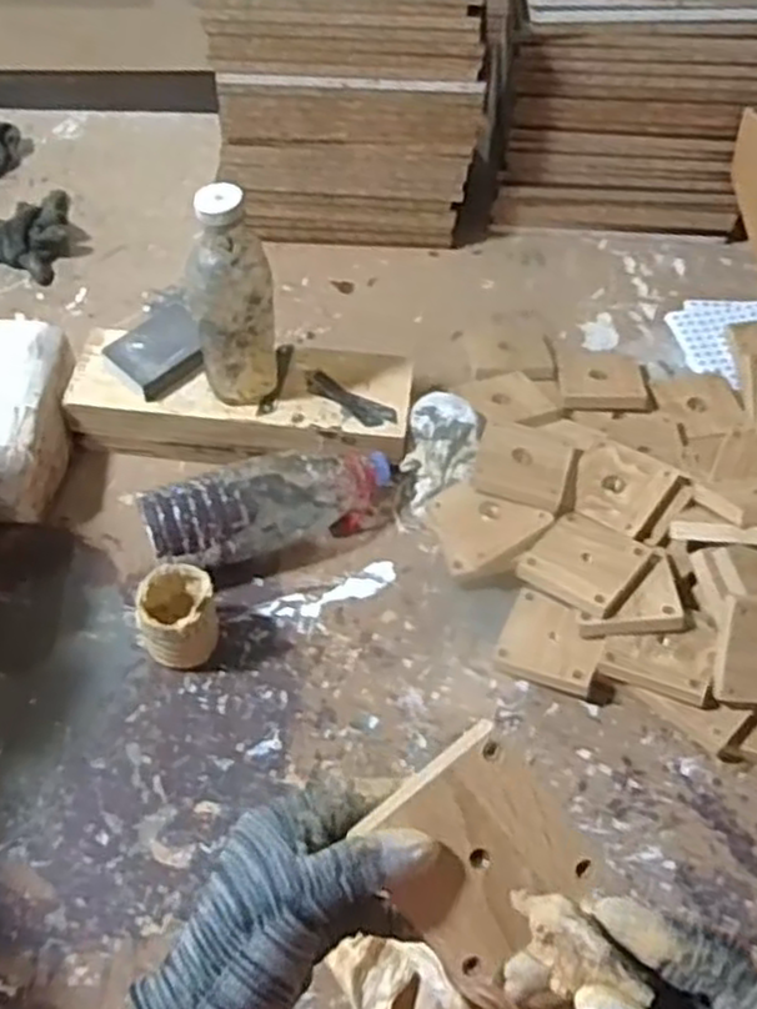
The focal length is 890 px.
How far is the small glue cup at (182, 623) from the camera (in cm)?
76.1
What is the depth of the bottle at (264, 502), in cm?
82.2
